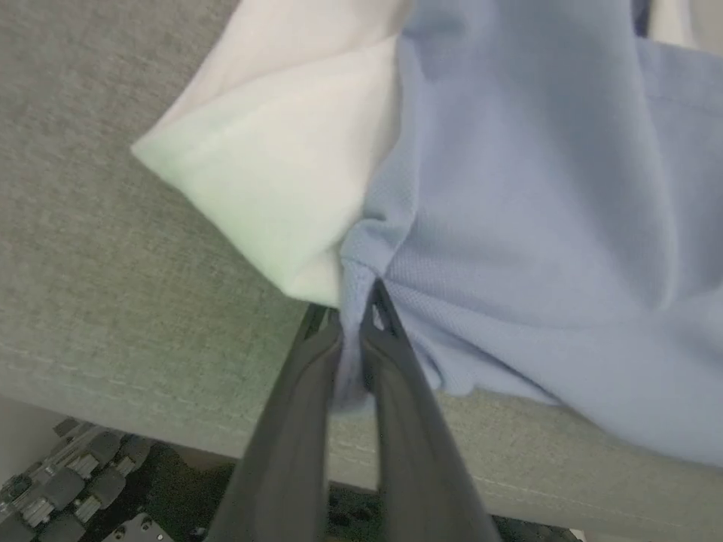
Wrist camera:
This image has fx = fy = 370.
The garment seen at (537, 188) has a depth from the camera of 11.6 cm.
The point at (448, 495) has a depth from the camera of 5.5 cm.
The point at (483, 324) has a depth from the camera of 12.0 cm.
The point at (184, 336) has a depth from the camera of 10.2 cm.
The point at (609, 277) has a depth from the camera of 12.7 cm.
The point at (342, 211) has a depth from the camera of 9.7 cm.
